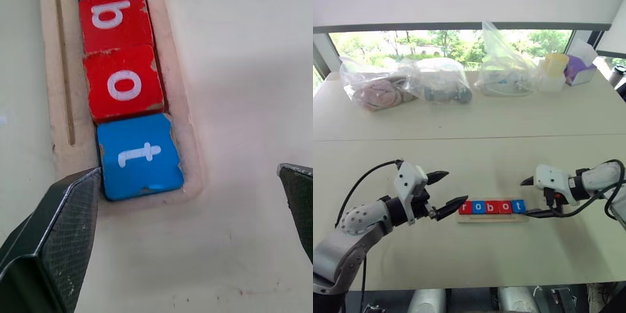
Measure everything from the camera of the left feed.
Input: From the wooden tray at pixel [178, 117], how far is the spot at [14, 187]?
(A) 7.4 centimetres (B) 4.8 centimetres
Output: (A)
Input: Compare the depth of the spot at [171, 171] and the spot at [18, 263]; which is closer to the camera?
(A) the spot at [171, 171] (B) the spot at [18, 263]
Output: (B)
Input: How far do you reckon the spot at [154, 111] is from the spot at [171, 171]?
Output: 2.6 centimetres
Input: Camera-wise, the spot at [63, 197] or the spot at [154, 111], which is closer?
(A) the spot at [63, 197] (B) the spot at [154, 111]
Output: (A)
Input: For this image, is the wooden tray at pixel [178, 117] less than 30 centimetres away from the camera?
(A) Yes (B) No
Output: (A)
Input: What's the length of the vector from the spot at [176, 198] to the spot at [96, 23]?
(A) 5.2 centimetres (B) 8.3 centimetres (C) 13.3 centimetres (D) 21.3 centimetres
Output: (B)
